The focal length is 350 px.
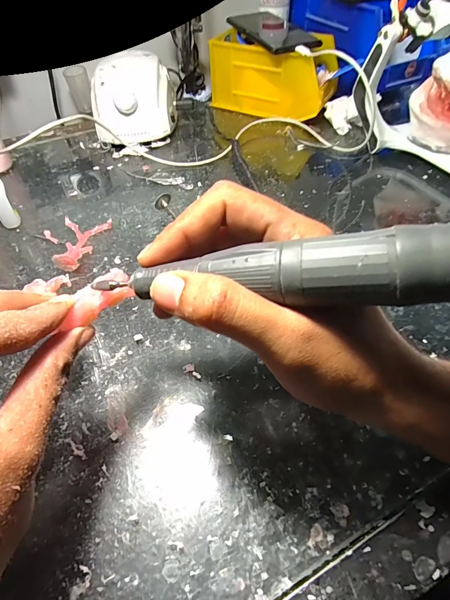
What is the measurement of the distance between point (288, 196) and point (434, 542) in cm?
32.8

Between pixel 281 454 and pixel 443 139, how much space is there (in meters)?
0.391

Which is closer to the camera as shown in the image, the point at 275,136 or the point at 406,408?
the point at 406,408

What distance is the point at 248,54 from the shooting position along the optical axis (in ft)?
1.563

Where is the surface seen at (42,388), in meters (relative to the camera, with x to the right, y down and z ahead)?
(-0.077, 0.037, 0.148)

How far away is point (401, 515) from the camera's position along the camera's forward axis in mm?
201

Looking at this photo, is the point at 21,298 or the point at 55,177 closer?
the point at 21,298

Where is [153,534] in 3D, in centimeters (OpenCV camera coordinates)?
(-3.9, 13.0, 19.4)

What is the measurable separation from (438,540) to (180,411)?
165 mm

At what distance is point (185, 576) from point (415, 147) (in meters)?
0.488

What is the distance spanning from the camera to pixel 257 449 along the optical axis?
0.224 meters

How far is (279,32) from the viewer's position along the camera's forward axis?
1.868 feet

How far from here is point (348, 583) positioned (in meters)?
0.181

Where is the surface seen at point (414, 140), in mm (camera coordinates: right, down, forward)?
(228, -192, 421)

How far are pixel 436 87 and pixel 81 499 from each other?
500 mm

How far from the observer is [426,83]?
15.34 inches

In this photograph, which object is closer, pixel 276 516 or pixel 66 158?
pixel 276 516

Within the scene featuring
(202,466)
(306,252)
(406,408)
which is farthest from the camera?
(202,466)

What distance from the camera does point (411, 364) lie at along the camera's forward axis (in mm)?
160

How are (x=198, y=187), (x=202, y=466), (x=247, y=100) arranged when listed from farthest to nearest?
(x=247, y=100)
(x=198, y=187)
(x=202, y=466)

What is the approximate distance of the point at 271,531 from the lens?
19.5 cm

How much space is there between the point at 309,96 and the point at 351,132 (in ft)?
0.252

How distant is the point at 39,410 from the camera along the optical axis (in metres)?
0.144
